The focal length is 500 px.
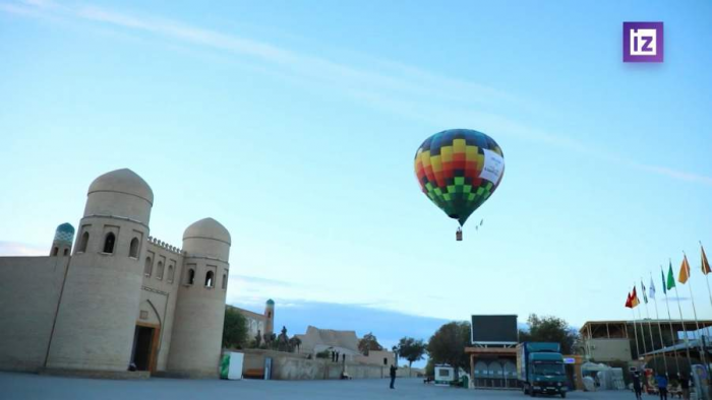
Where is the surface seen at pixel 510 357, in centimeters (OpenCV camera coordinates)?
(1341, 1376, 4375)

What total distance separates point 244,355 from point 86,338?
1475 cm

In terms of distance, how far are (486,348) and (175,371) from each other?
25.5m

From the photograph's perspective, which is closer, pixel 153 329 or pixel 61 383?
pixel 61 383

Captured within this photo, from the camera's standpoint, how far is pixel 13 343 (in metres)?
28.6

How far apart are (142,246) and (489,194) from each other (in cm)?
2179

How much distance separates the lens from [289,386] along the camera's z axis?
29.0 meters

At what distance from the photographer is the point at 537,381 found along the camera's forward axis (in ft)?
92.4

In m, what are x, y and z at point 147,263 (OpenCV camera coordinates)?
(-14.59, 4.46, 35.28)

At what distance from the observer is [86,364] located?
27422 mm

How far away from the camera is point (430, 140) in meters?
30.5

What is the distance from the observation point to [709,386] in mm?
23828

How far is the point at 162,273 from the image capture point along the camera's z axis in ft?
120

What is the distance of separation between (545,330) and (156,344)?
53.2 m

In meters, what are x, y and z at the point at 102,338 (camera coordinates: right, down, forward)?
(-14.18, 7.76, 28.09)

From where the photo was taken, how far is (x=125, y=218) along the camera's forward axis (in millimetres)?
30641

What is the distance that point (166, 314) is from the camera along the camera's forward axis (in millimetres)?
36719

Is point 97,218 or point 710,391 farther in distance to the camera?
point 97,218

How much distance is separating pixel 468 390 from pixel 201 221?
2457cm

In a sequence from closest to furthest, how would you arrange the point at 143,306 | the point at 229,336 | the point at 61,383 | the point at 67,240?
the point at 61,383, the point at 143,306, the point at 67,240, the point at 229,336

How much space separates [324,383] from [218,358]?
8544 mm

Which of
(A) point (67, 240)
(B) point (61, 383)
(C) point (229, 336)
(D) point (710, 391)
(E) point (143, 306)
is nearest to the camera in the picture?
(B) point (61, 383)

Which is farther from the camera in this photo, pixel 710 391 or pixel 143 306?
pixel 143 306
